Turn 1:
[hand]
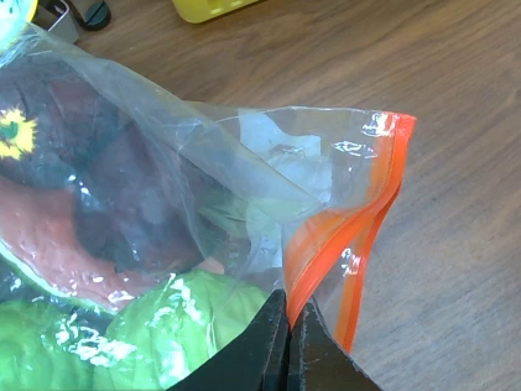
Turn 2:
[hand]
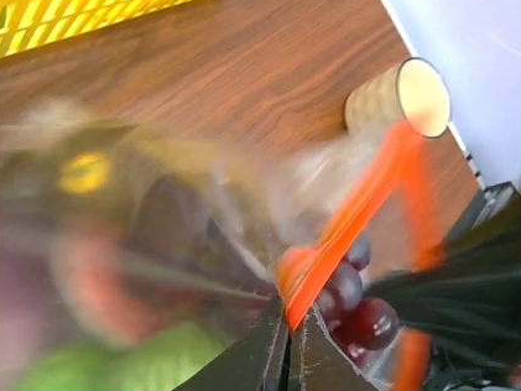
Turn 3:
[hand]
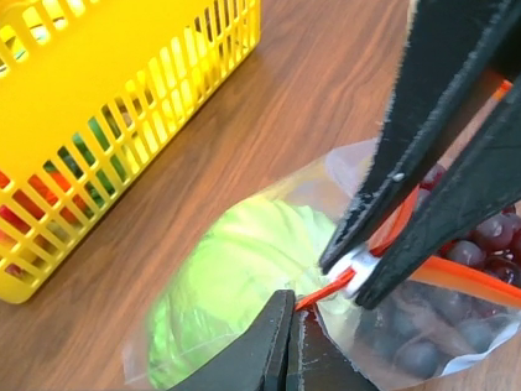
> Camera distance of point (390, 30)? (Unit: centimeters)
58.2
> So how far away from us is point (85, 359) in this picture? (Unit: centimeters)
39.7
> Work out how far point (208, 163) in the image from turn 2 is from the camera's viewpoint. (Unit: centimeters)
44.8
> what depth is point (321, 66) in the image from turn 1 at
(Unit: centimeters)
34.8
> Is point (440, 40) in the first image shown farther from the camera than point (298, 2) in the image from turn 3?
No
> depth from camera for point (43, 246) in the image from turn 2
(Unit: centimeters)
36.6
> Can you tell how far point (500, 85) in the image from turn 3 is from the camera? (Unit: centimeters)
9.9
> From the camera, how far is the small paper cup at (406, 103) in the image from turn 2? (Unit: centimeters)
48.7
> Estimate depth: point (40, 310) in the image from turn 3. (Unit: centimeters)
42.7
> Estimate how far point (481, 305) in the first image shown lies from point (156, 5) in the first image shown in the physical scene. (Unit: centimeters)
31.0
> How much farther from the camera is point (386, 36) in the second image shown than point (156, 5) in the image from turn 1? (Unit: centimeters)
26.7
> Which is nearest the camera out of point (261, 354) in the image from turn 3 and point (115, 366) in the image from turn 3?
point (261, 354) in the image from turn 3
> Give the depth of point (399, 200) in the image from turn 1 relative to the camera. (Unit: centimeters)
32.7
